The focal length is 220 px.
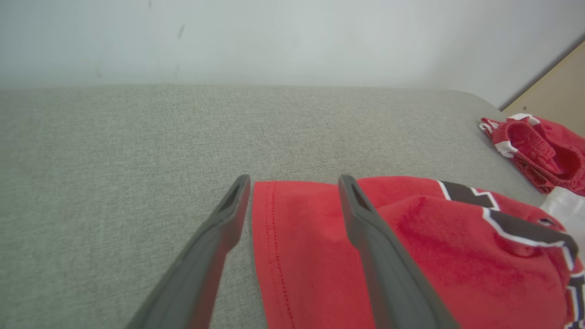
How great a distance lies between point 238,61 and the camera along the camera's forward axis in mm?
344

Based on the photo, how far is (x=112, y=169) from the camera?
146mm

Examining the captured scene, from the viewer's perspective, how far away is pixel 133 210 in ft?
0.441

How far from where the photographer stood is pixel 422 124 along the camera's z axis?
303 millimetres

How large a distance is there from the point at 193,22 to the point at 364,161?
0.908ft

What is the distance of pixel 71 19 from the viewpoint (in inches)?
8.80

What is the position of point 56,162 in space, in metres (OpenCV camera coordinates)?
(-0.156, -0.007, 0.138)

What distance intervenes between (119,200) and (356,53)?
1.389 ft

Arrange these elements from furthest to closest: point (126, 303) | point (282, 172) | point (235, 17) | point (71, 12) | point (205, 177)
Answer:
point (235, 17) > point (71, 12) > point (282, 172) > point (205, 177) > point (126, 303)

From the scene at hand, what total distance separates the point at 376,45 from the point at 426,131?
0.696 ft

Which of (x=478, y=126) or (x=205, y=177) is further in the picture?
(x=478, y=126)

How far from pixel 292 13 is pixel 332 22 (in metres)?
0.070

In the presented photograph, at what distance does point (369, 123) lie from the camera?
10.38 inches

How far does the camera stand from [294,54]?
0.365 meters

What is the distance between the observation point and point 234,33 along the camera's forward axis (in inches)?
12.15

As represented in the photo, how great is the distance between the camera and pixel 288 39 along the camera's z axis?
34.2 cm

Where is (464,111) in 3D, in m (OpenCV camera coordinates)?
(0.299, -0.108, 0.379)

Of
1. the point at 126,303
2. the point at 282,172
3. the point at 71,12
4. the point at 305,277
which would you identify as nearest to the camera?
the point at 126,303

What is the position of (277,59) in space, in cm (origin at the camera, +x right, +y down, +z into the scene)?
(-2.7, -18.8, 36.2)

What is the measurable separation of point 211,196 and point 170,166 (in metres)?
0.039

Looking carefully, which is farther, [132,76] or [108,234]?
[132,76]
